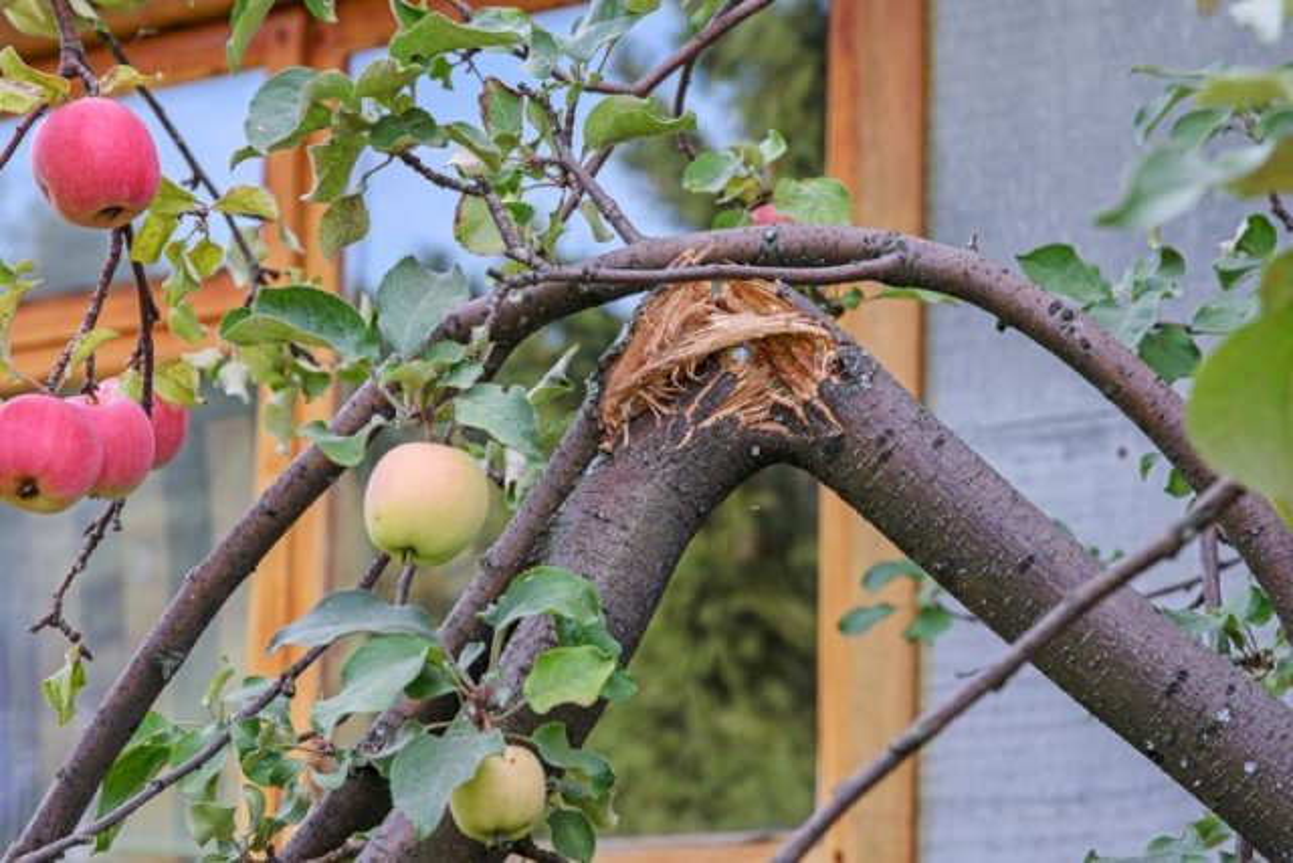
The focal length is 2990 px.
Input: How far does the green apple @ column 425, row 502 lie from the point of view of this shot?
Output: About 1.485 meters.
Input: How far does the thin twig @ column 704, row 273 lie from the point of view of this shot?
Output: About 1.454 meters.
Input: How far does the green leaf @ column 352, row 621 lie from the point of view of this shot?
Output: About 1.438 meters.
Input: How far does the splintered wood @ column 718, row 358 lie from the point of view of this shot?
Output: About 1.572 meters.
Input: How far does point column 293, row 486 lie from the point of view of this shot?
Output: About 1.635 meters.
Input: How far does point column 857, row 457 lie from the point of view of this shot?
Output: About 1.539 meters.
